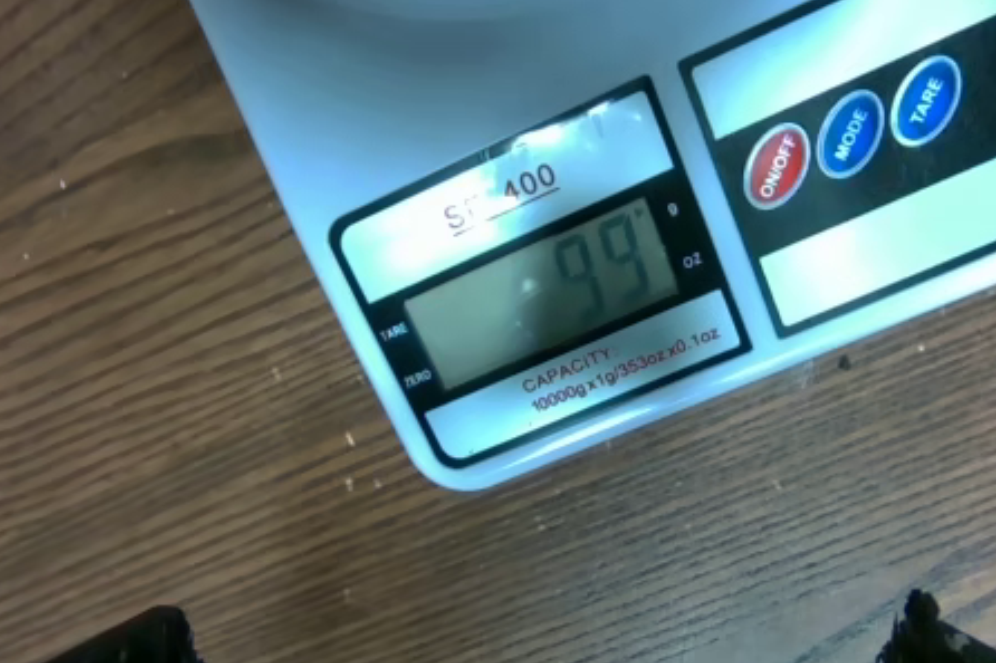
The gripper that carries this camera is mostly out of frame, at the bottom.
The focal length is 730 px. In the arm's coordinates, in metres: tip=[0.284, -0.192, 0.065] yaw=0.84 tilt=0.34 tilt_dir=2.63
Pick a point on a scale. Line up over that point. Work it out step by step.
Scale: at (633, 190)
Where the gripper would land: (574, 502)
Offset right in the picture ≈ 0.011 m
Offset up in the picture ≈ 0.067 m
Picture right, in the arm's axes = (cos(yaw), sin(yaw)) = (cos(0.84), sin(0.84)) = (0.667, 0.745)
Picture up, in the arm's axes = (-sin(yaw), cos(yaw)) = (-0.745, 0.667)
Move = offset right × picture right + offset up × picture up = 0.011 × (0.667, 0.745) + 0.067 × (-0.745, 0.667) = (-0.043, 0.053) m
New position = tip + move = (0.284, -0.192) + (-0.043, 0.053) = (0.241, -0.139) m
Distance to move = √((-0.043)² + 0.053²) = 0.068 m
Lined up before the move (within 0.02 m)? 0.068 ≥ 0.02, so no
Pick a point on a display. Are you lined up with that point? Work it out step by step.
Display: at (588, 273)
Where the gripper would land: (574, 502)
Offset right in the picture ≈ 0.004 m
Offset up in the picture ≈ 0.052 m
Picture right, in the arm's axes = (cos(yaw), sin(yaw)) = (cos(0.84), sin(0.84)) = (0.667, 0.745)
Picture up, in the arm's axes = (-sin(yaw), cos(yaw)) = (-0.745, 0.667)
Move = offset right × picture right + offset up × picture up = 0.004 × (0.667, 0.745) + 0.052 × (-0.745, 0.667) = (-0.036, 0.038) m
New position = tip + move = (0.284, -0.192) + (-0.036, 0.038) = (0.248, -0.154) m
Distance to move = √((-0.036)² + 0.038²) = 0.052 m
Lined up (within 0.02 m)? 0.052 ≥ 0.02, so no
